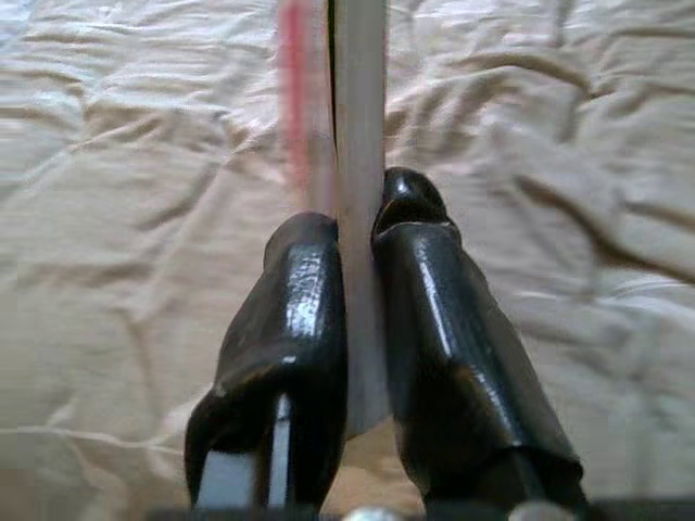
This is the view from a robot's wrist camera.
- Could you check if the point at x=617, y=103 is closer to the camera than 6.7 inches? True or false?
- false
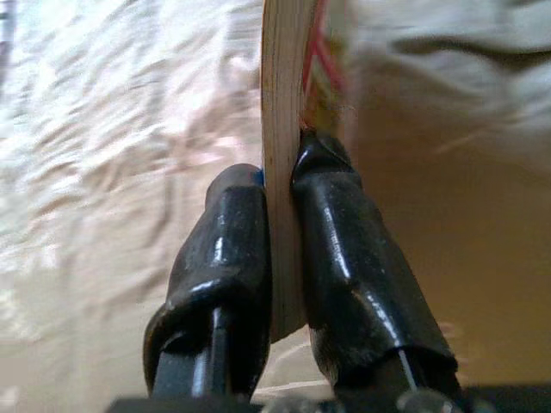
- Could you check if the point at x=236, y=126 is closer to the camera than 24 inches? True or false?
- true
